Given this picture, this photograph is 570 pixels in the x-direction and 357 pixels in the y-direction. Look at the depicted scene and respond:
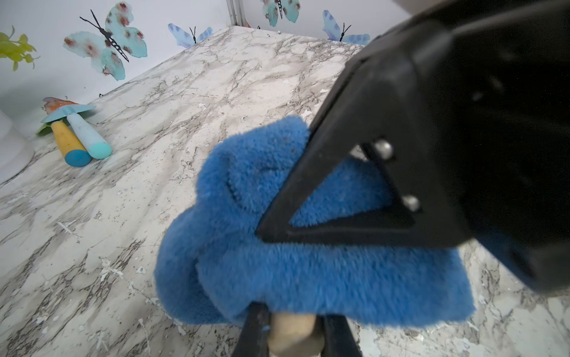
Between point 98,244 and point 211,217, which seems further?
point 98,244

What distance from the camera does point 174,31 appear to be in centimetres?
50.8

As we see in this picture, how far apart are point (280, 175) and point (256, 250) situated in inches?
1.12

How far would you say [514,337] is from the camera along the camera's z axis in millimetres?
150

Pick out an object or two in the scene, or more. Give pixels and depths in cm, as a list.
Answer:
- held sickle (291, 323): 7.1 cm

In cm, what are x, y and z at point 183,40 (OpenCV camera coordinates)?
(-27.7, -35.2, 53.2)

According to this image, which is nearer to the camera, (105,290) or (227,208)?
(227,208)

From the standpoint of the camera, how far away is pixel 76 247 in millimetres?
209

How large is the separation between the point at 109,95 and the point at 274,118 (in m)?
0.343

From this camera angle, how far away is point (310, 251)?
0.080 m

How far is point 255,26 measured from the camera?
0.624m

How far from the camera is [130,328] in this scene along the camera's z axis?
165 millimetres

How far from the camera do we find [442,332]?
0.153m

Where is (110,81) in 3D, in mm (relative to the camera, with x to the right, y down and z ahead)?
(-382, -202, 429)

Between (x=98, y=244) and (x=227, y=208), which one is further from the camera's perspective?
(x=98, y=244)

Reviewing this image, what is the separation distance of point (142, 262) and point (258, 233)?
185 mm

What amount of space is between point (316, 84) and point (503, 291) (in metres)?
0.354

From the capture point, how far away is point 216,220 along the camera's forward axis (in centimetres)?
7.8
